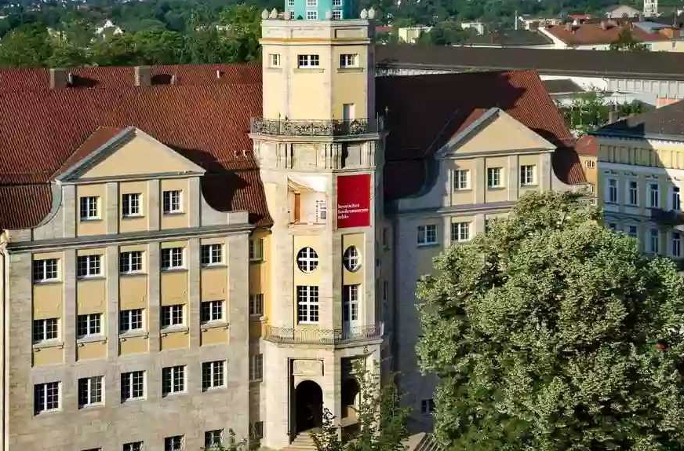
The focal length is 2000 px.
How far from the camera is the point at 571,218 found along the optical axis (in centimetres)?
7538

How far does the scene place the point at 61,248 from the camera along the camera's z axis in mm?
79174

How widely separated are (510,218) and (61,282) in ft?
59.0

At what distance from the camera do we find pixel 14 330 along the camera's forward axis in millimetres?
78483

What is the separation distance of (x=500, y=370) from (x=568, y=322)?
155 inches

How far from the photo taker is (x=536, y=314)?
71.3m

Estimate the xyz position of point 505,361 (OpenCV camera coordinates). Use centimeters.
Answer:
(591, 489, 7238)

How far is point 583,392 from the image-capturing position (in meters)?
69.4

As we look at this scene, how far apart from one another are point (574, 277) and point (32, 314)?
22084 mm

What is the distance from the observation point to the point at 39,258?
78.8 meters

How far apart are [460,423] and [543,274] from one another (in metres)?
7.40

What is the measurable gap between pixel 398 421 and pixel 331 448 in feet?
9.71

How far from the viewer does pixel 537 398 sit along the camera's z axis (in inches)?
2757

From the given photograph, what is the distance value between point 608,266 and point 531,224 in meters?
5.57

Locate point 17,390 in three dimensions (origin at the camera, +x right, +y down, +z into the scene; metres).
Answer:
(-12.84, 6.54, 78.88)

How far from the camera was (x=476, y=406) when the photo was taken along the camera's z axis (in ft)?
245

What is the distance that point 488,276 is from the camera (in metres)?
76.3

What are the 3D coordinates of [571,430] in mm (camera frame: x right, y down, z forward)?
(8024, 7147, 70135)
